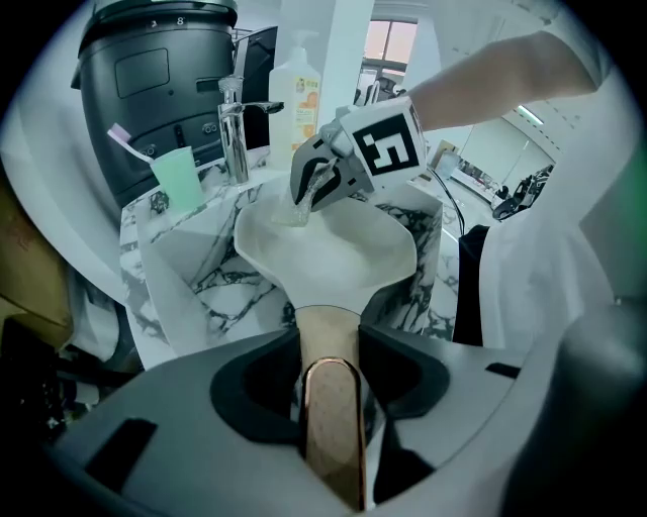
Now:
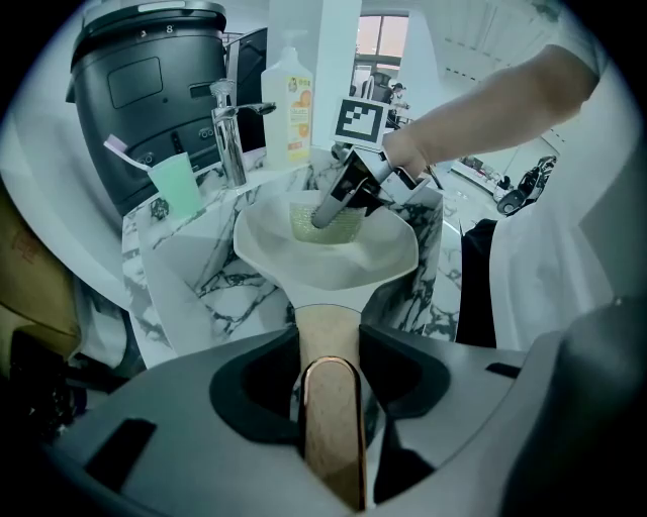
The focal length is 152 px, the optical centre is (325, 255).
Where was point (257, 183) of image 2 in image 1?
[259, 181]
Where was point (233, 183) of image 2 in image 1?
[235, 180]
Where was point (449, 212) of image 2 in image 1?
[448, 220]
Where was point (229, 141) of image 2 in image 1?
[234, 138]
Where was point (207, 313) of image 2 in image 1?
[203, 310]
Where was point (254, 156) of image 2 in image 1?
[257, 154]
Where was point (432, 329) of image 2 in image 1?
[429, 333]
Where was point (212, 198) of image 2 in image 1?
[213, 194]
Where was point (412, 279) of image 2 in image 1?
[410, 284]
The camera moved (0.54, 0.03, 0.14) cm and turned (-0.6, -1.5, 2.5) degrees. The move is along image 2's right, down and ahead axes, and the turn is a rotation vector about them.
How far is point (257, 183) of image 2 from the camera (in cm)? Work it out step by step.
In image 1: (259, 181)
Lens distortion: too large to triangulate
Depth by eye ~ 28.4 cm
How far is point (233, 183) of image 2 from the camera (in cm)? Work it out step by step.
In image 1: (235, 180)
Lens distortion: too large to triangulate
Depth by eye ~ 25.9 cm
